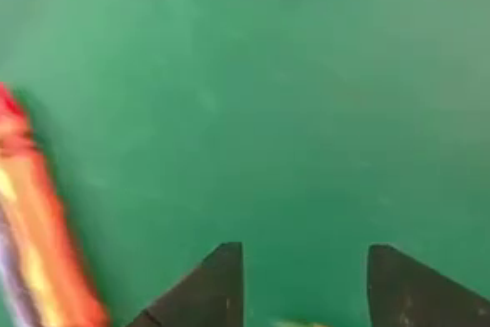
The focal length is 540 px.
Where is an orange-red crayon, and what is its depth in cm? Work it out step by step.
Position in the image: (10, 159)
Edges: (12, 230), (62, 210)
Apparent span = √((62 − 12)² + (230 − 210)²) = 54 px
Real span ≈ 1.5 cm
Depth = focal length × real span ÷ apparent span = 540 × 1.5 ÷ 54 = 15.0 cm
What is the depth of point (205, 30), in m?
0.156
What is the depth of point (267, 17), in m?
0.153
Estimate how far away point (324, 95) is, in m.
0.151
